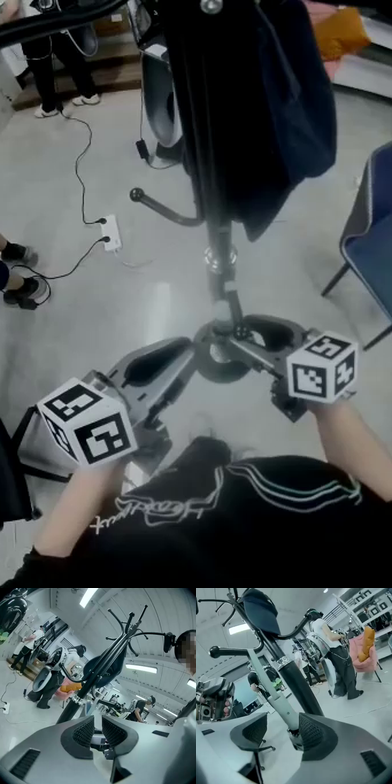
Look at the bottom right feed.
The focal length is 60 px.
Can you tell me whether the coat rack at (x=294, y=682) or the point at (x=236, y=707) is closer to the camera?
The coat rack at (x=294, y=682)

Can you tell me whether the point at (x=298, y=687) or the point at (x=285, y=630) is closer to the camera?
The point at (x=298, y=687)

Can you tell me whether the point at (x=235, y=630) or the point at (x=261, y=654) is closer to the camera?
The point at (x=235, y=630)

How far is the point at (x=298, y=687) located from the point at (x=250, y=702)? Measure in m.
Around 3.04 m

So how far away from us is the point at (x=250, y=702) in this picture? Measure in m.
Around 2.40 m

